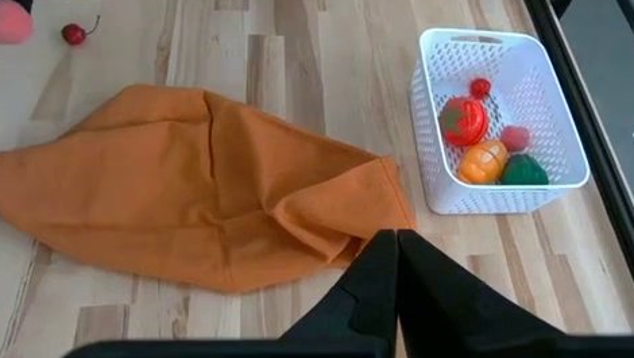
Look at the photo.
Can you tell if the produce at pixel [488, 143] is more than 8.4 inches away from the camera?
Yes
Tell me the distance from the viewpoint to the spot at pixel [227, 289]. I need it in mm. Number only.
398
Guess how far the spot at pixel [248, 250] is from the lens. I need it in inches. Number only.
15.9
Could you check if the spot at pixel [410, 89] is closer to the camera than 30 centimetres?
No
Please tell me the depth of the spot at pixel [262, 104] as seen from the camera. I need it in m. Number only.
0.499
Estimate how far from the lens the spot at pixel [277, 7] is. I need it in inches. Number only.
22.5
